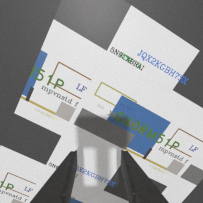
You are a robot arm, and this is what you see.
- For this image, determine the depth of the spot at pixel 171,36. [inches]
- About 4.4 inches.
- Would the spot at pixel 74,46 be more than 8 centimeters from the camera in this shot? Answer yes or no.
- Yes.
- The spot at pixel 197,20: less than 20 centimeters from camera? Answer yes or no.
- Yes.
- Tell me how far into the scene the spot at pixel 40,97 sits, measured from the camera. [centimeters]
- About 12.4 centimeters.
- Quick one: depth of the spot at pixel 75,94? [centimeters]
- About 12.3 centimeters.
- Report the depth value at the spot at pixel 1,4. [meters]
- About 0.105 meters.
